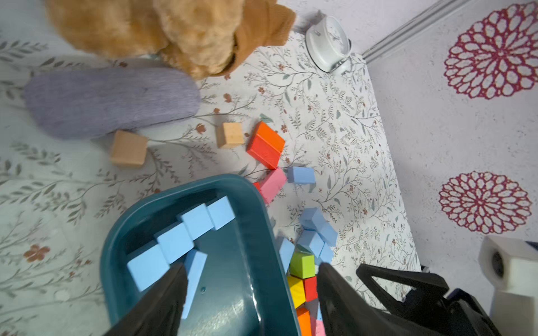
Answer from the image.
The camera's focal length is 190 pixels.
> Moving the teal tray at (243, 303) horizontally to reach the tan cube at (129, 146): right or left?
left
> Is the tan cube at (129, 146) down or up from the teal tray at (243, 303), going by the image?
up
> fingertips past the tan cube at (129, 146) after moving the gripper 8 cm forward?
no
